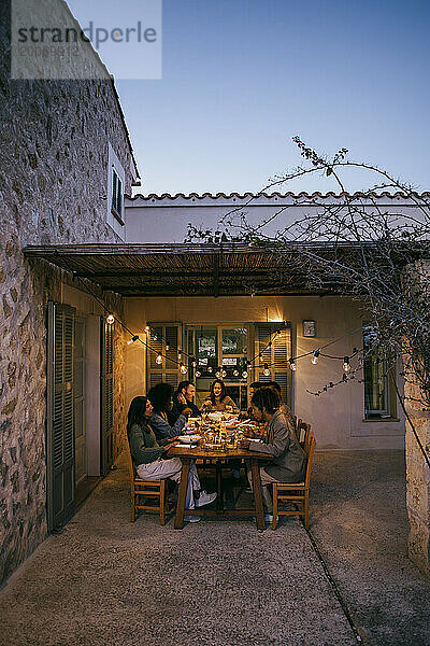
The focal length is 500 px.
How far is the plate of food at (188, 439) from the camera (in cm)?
575.2
